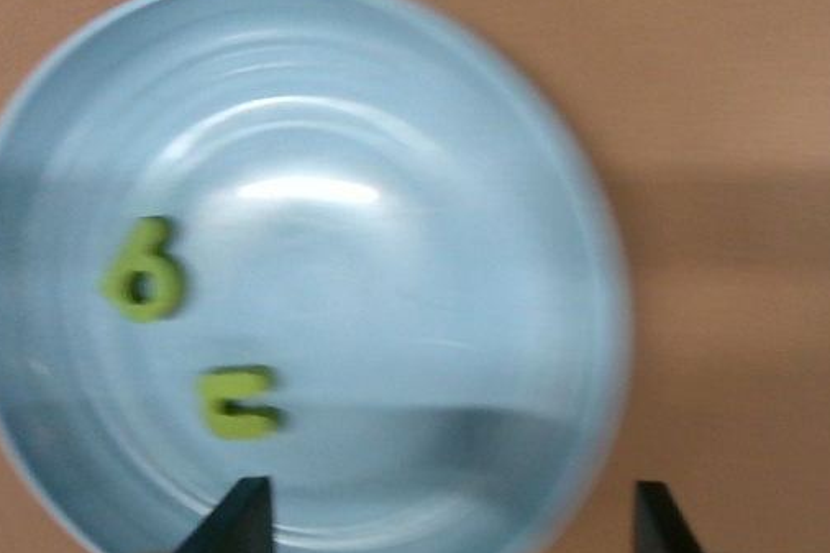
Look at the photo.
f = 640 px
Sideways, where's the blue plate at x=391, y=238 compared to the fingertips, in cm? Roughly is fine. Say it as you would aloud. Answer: Two centimetres to the left
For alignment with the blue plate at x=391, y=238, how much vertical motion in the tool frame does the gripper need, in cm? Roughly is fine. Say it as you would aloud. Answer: Seven centimetres up
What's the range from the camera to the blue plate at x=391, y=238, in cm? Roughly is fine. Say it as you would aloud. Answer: Twenty centimetres
